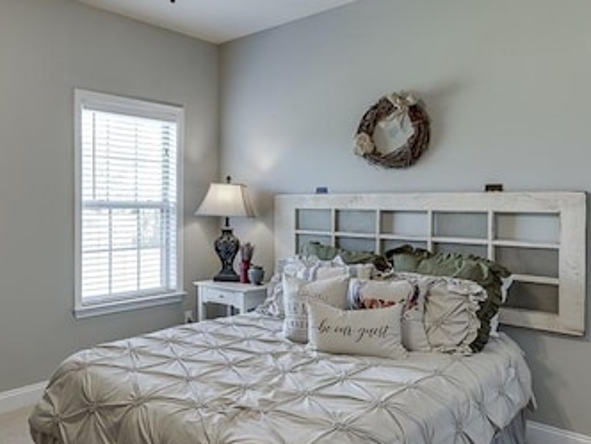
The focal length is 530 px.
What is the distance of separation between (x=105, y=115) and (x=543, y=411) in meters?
3.26

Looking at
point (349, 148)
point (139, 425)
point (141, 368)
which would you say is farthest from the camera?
point (349, 148)

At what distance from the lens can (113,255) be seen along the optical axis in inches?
148

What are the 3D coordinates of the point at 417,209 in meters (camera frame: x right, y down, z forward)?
(0.73, -0.08, 3.49)

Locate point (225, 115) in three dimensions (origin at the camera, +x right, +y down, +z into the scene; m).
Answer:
(-0.62, -0.92, 4.51)

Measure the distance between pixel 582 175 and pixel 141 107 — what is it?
2.82m

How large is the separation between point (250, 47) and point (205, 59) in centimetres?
40

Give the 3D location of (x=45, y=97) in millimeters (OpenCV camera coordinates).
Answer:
(-1650, -822, 3252)

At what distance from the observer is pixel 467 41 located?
3.34m

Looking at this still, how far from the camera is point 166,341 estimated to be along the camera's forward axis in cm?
260

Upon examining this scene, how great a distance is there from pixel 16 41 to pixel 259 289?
2.35m

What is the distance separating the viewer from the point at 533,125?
3157mm

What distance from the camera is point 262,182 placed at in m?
4.30

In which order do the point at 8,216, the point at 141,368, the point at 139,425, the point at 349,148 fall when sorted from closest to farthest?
1. the point at 139,425
2. the point at 141,368
3. the point at 8,216
4. the point at 349,148

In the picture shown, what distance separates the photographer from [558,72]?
3.08 metres

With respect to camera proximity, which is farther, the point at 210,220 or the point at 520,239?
the point at 210,220

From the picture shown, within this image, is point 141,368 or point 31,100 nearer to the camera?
point 141,368

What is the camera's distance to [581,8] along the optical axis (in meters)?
3.00

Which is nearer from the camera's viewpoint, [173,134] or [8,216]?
[8,216]

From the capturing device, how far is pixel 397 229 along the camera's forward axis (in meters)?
3.62

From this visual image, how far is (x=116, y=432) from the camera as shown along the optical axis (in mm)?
1960

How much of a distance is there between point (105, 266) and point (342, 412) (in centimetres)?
243

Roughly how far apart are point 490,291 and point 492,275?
12 cm
